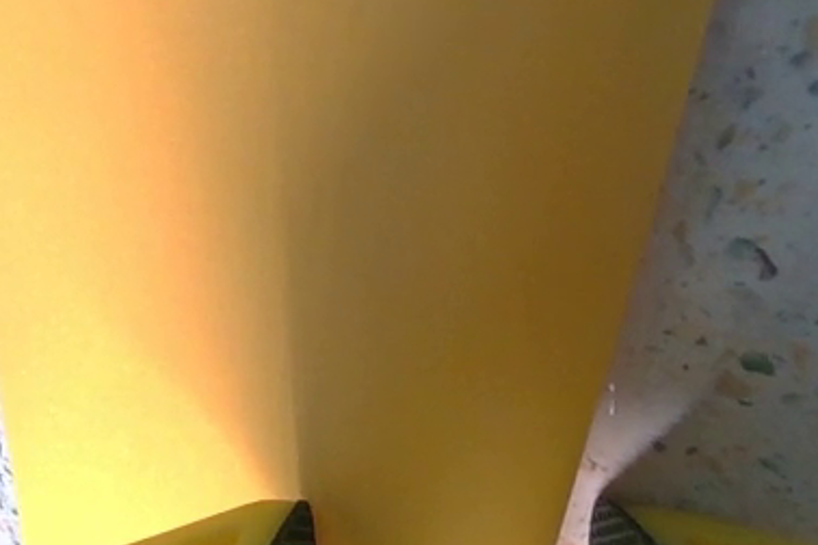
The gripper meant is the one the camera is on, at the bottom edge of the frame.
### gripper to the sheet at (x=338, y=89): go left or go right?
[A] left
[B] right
A

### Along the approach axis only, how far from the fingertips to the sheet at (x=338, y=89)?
11 mm

